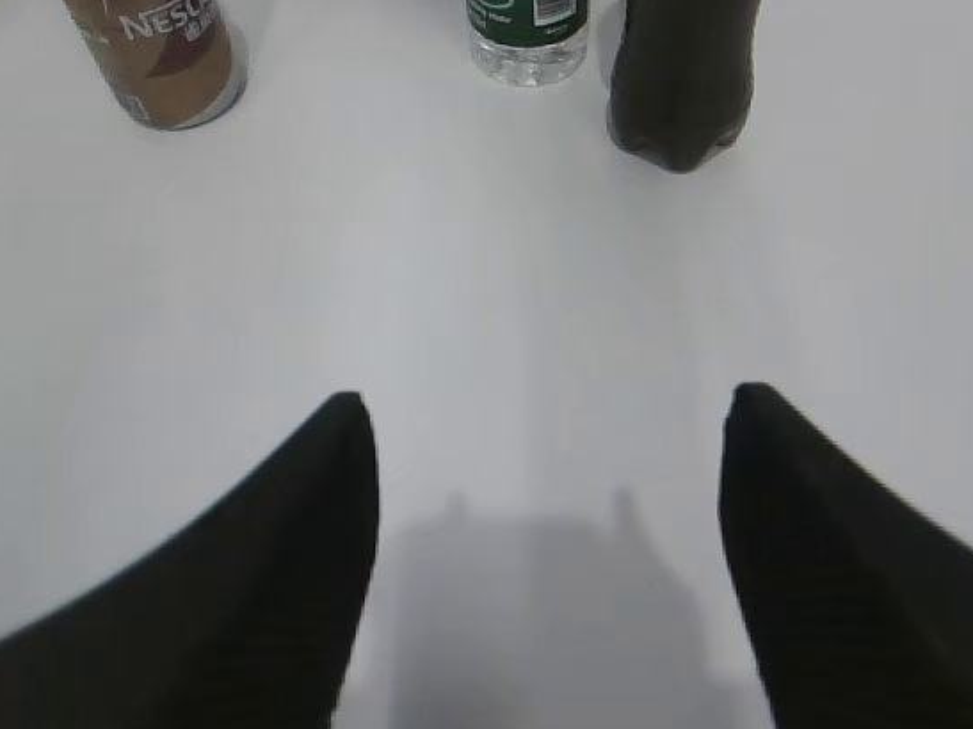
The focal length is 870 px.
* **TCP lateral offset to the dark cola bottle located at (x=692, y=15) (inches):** right by 2.1
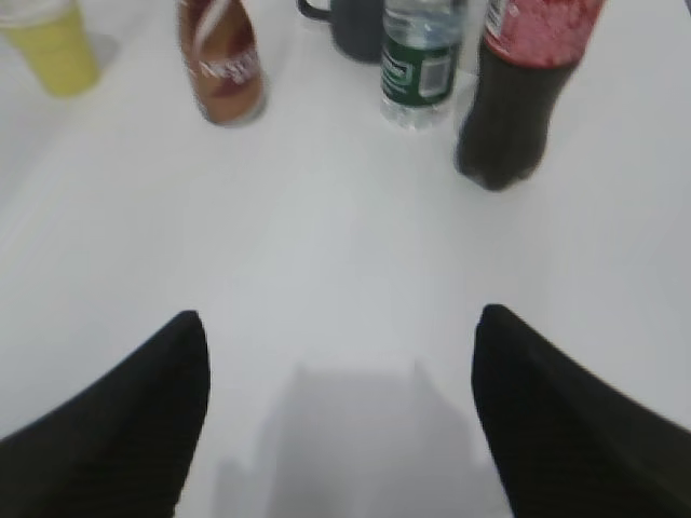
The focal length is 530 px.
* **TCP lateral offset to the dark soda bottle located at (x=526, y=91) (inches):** right by 4.1
